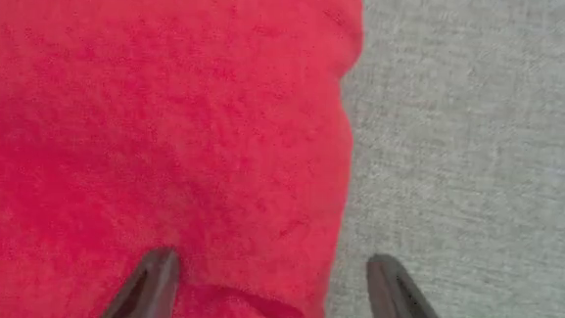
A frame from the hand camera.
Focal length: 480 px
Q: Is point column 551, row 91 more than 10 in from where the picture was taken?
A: no
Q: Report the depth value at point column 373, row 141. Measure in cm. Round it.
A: about 13 cm
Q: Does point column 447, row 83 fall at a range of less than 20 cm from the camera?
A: yes
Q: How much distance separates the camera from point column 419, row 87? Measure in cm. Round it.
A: about 13 cm
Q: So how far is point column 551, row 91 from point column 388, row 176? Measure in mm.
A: about 48 mm
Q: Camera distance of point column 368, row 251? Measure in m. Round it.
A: about 0.12 m
